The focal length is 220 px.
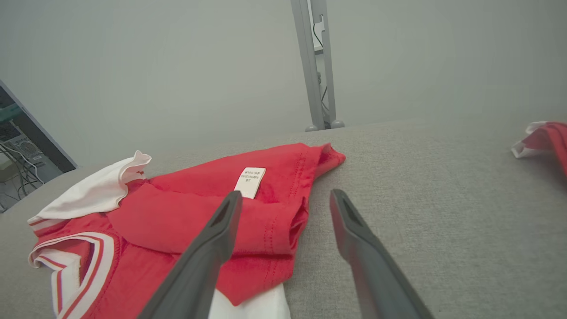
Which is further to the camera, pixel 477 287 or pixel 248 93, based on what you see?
pixel 248 93

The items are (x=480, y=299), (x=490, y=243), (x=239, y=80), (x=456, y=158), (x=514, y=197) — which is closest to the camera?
(x=480, y=299)

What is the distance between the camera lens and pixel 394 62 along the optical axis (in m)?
0.521

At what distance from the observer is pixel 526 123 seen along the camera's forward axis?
0.257 meters

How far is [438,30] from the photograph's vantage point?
0.466 meters

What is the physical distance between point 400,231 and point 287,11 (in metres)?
0.527

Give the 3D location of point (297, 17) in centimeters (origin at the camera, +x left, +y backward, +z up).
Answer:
(-3.4, -49.1, 36.2)

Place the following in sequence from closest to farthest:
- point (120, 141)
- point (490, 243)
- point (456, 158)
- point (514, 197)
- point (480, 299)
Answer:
point (480, 299), point (490, 243), point (514, 197), point (456, 158), point (120, 141)

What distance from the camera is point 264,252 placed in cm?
15.0

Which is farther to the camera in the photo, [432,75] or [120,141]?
[120,141]

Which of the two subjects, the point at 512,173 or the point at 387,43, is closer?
the point at 512,173

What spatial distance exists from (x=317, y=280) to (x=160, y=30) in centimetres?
67.1

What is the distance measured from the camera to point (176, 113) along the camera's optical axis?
682 millimetres

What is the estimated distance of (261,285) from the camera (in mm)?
140

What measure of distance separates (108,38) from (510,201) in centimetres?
85.4

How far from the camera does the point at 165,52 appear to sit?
56.9 centimetres

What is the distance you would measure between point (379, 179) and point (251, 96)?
491 millimetres

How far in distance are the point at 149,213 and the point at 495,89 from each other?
766mm

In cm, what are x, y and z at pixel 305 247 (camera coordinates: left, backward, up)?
(-1.9, -18.1, -5.8)

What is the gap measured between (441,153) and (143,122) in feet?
2.656

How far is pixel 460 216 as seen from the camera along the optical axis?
6.76 inches

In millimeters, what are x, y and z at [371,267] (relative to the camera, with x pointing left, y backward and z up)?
(-28, -68, -28)

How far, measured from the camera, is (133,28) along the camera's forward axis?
0.541m
